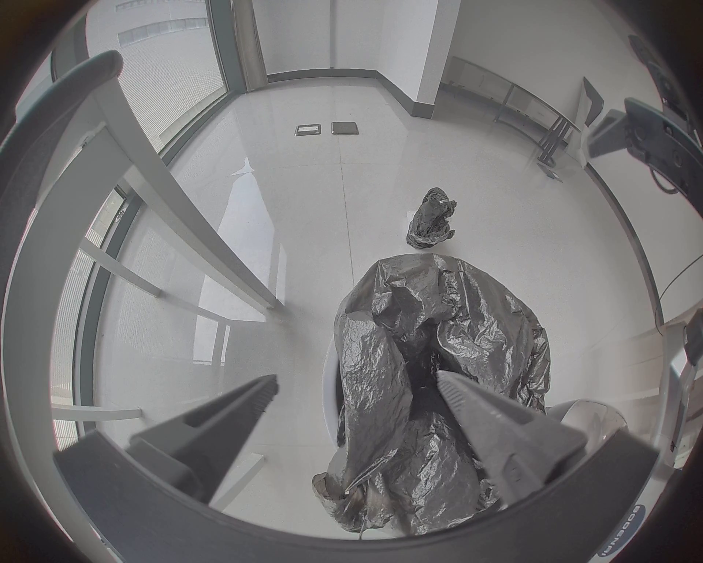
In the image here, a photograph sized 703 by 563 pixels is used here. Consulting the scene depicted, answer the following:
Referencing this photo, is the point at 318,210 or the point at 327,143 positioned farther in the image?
the point at 327,143

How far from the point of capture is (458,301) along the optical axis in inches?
6.05

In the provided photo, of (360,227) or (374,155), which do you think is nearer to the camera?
(360,227)

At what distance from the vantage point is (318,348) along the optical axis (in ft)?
1.20

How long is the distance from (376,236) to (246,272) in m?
0.33

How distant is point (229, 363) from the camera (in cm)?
33.9

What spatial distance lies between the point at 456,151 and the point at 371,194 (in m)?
0.60

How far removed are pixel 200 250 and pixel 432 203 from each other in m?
0.36

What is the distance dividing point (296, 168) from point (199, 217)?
54.9cm

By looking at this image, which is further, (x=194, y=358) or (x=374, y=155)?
(x=374, y=155)

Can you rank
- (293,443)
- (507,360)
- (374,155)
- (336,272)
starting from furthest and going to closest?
1. (374,155)
2. (336,272)
3. (293,443)
4. (507,360)

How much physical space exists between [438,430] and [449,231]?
0.37m

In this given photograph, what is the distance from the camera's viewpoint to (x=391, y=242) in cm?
47.7

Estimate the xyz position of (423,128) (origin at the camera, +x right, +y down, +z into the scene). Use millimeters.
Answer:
(387, -820, 803)

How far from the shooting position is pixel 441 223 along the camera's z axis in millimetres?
364

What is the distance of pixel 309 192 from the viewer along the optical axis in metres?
0.54

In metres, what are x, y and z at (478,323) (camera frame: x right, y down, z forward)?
(0.109, 0.035, 0.143)

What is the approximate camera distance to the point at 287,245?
460 mm

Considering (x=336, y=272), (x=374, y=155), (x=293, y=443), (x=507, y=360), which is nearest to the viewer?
(x=507, y=360)

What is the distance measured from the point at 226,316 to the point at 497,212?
2.962ft

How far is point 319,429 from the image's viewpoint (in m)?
0.30

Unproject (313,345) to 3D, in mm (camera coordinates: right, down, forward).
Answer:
(-76, 128, 368)

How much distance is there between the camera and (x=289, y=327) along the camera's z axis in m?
0.38
